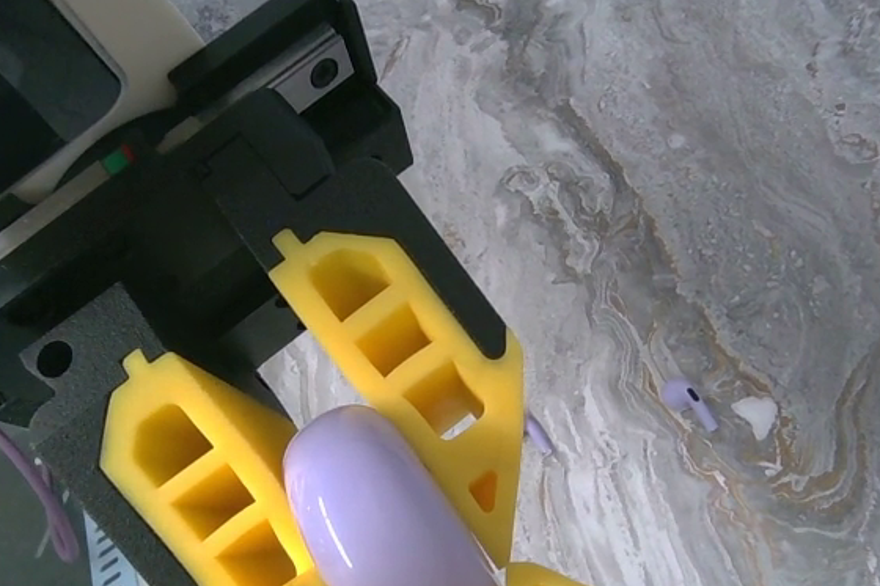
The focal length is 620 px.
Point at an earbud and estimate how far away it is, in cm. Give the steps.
Position in the image: (679, 395)
Opposite edges: (667, 382), (714, 430)
Apparent span = sqrt((714 - 667)^2 + (430 - 382)^2) = 67 px
Physical span ≈ 3.2 cm
Distance from the camera = focal length * physical span / apparent span = 620 * 3.2 / 67 = 29.6 cm
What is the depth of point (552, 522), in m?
0.320
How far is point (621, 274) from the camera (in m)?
0.357
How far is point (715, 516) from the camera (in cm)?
28.9
